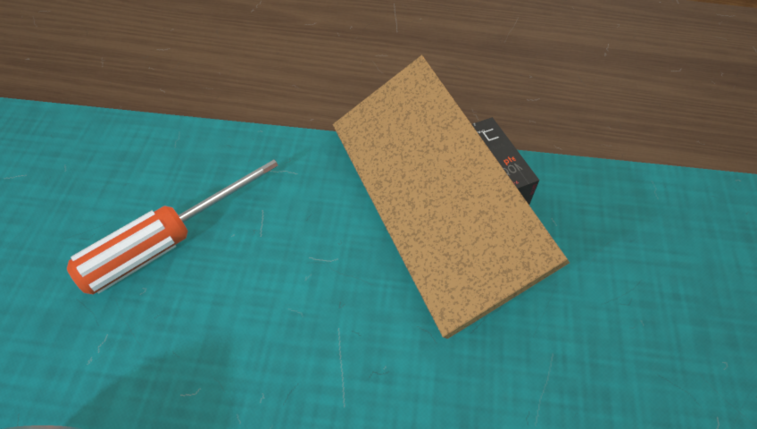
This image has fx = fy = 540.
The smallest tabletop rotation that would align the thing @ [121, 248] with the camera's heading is 51 deg.
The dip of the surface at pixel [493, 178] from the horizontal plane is 30 deg.
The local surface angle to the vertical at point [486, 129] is 90 deg.
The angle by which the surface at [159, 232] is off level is 53 deg.
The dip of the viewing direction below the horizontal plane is 56 deg.
